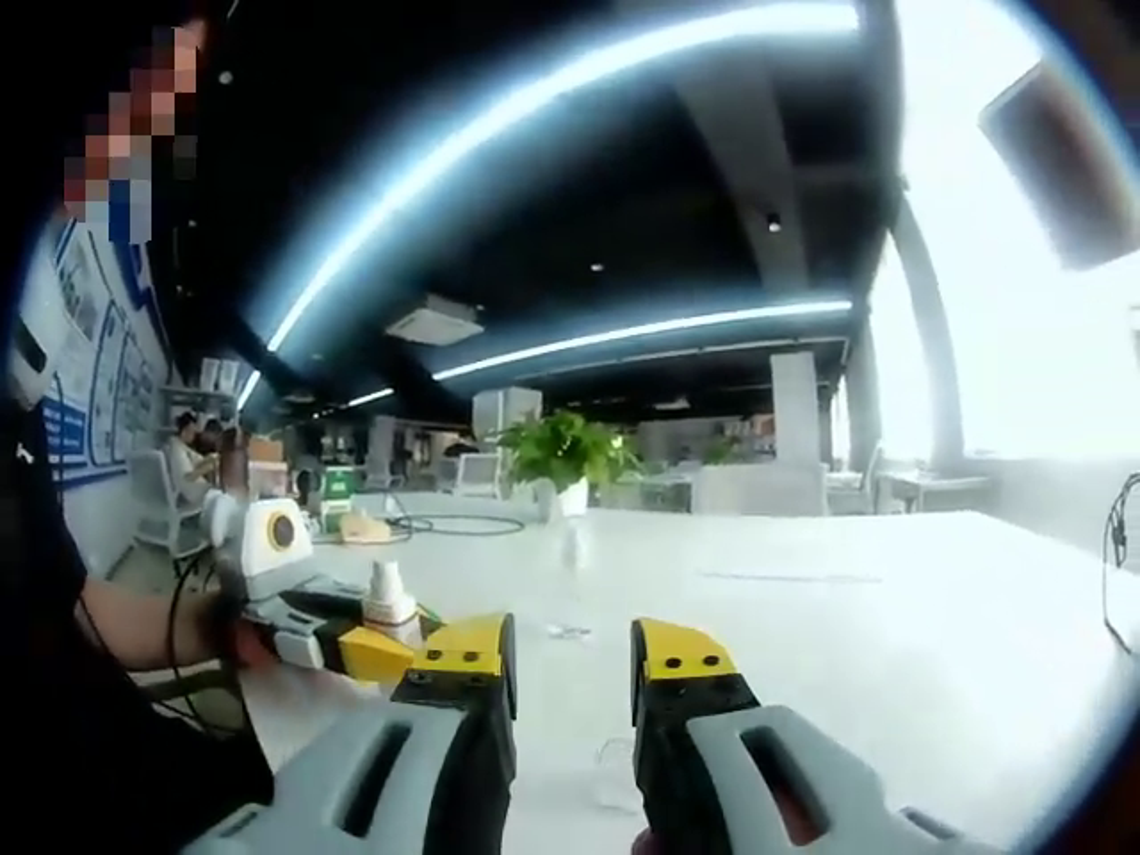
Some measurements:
<question>Any idea how wide the plant at x=560, y=446 is? Round it.</question>
<answer>Approximately 8 in.</answer>
